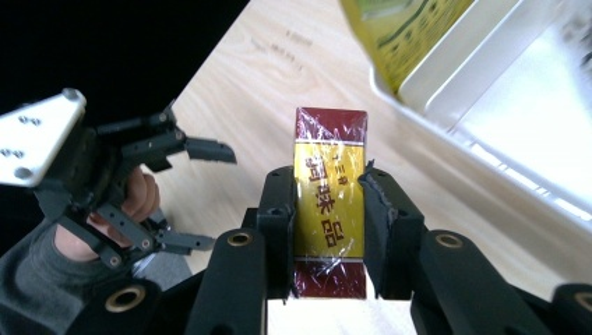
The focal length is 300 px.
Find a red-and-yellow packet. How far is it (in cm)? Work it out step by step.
Location: (330, 157)
Endpoints: (329, 296), (331, 109)
Apparent span = √((331 − 329)² + (296 − 109)²) = 187 px
Real span ≈ 6.4 cm
Depth = focal length × real span ÷ apparent span = 300 × 6.4 ÷ 187 = 10.3 cm
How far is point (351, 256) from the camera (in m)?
0.096
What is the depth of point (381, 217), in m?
0.081
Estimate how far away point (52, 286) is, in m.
0.296
